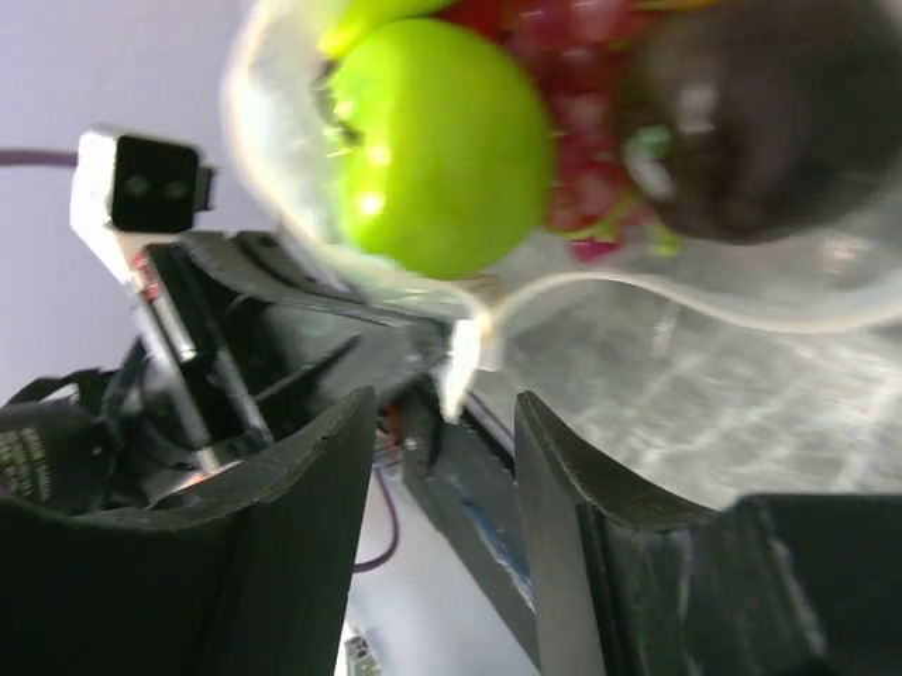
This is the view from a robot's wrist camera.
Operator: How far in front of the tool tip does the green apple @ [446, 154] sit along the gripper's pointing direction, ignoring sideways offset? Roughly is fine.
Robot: 5 centimetres
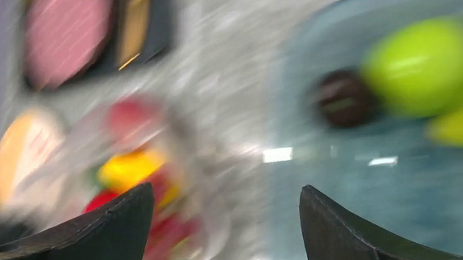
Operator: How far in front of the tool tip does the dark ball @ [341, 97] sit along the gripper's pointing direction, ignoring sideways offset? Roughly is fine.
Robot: 14 centimetres
